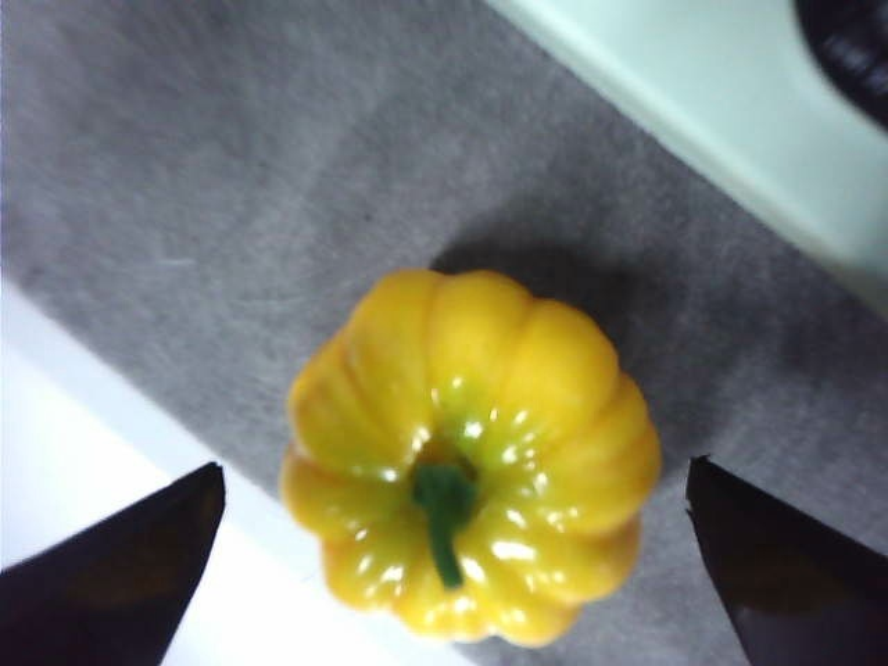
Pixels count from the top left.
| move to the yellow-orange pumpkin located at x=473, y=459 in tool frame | 0.003 m to the right / 0.006 m up / 0.002 m back. |
